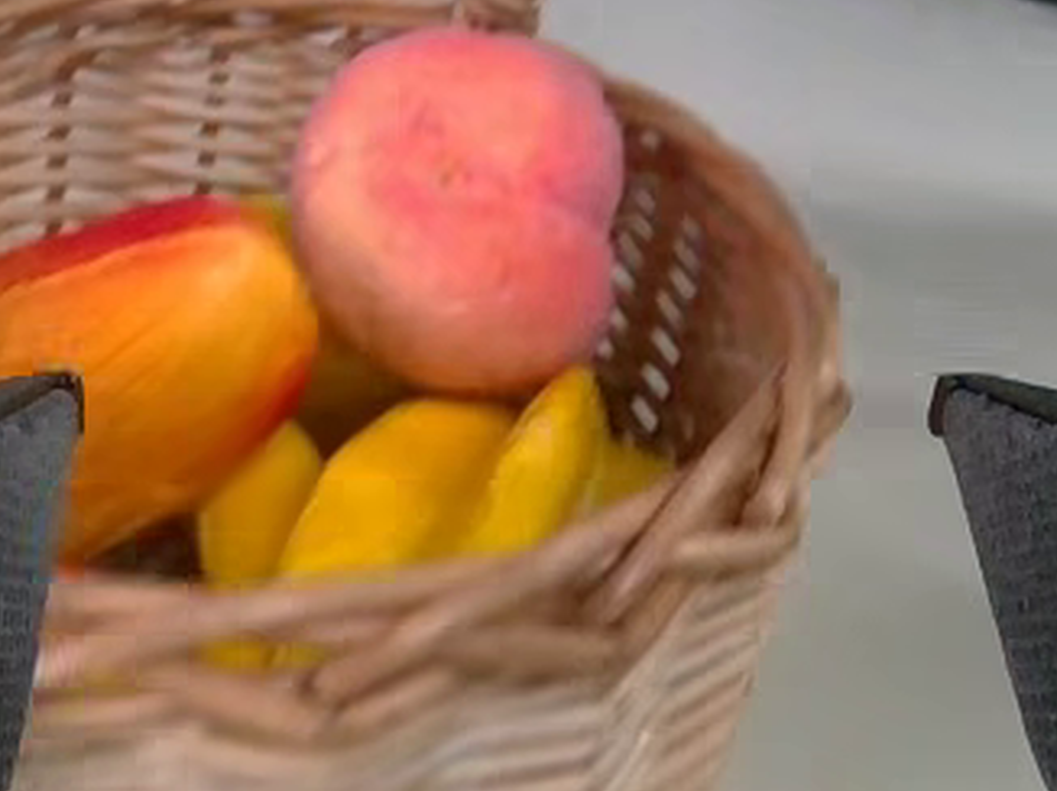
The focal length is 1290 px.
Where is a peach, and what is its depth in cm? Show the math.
Position in the image: (455, 160)
Edges: (457, 30), (457, 393)
Apparent size = 393 − 30 = 363 px
Actual size ≈ 6.7 cm
Distance = focal length × actual size ÷ apparent size = 1290 × 6.7 ÷ 363 = 23.8 cm
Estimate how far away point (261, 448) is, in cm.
23.6
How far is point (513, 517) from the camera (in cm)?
19.5
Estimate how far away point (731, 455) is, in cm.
15.8
